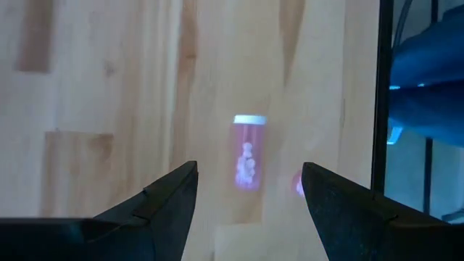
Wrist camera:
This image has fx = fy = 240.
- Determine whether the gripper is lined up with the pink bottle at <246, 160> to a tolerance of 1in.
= No
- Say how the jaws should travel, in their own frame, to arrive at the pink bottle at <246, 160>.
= Right 0.1in / down 1.9in / forward 4.3in
